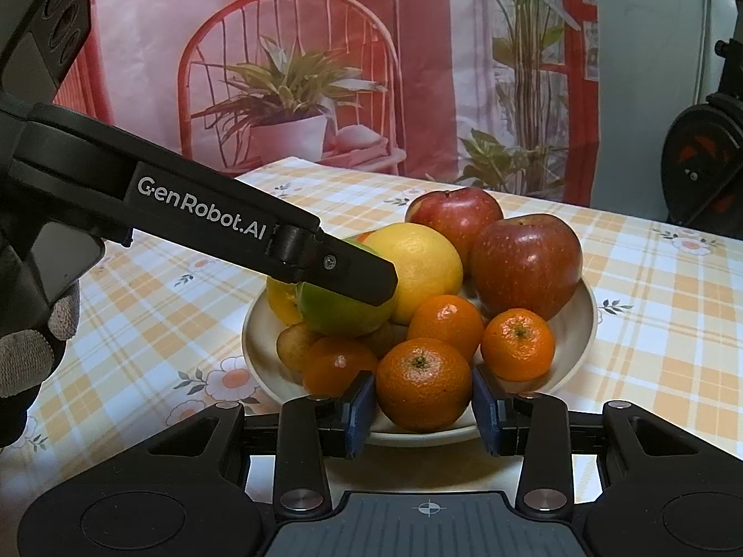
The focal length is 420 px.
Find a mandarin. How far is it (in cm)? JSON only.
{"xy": [424, 382], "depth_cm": 13.1}
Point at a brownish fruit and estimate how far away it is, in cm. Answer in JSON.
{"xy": [294, 346], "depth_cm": 19.9}
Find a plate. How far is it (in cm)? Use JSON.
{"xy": [588, 305], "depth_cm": 21.1}
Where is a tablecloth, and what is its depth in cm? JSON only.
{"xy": [721, 338], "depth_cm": 20.8}
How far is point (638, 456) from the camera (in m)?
0.065
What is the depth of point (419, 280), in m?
0.214
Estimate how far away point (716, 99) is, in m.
0.895
